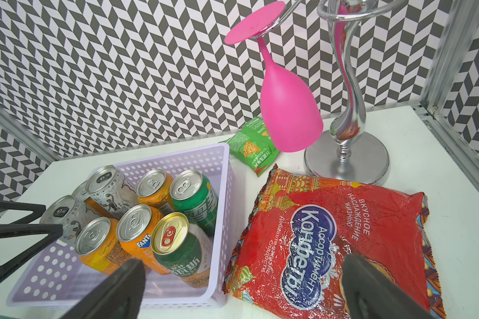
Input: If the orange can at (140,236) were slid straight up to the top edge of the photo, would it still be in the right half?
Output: no
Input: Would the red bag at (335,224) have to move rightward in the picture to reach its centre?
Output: no
